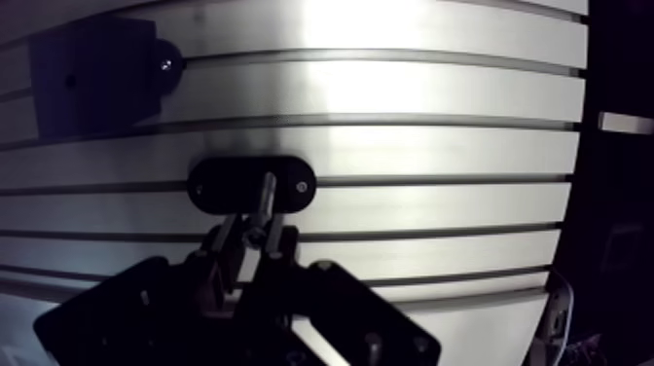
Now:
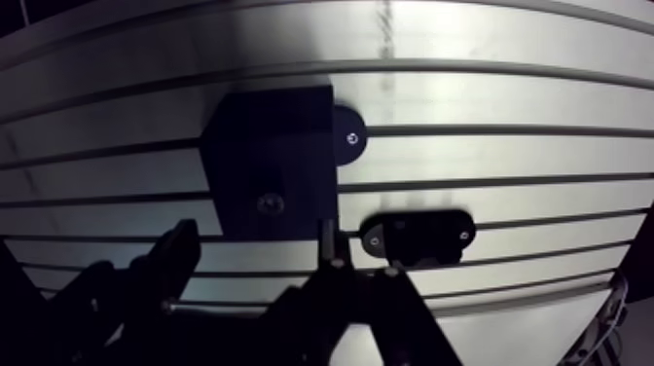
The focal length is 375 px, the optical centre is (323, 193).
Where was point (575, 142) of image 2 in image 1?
[428, 70]
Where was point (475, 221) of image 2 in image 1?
[316, 173]
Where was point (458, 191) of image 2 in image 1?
[287, 131]
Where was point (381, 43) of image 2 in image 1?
out of view
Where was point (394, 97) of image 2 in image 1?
[206, 29]
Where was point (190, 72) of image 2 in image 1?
[61, 22]
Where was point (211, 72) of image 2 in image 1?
[76, 23]
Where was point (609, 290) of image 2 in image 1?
[546, 297]
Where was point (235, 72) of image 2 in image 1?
[90, 21]
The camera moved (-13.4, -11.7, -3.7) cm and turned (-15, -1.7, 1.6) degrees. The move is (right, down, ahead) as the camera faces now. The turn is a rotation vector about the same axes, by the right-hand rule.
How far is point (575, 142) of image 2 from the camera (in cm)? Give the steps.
In image 1: (428, 70)
Lens distortion: too large to triangulate
Depth: about 26.6 cm
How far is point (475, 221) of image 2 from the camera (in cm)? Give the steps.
In image 1: (316, 173)
Lens distortion: too large to triangulate
Depth: about 31.7 cm
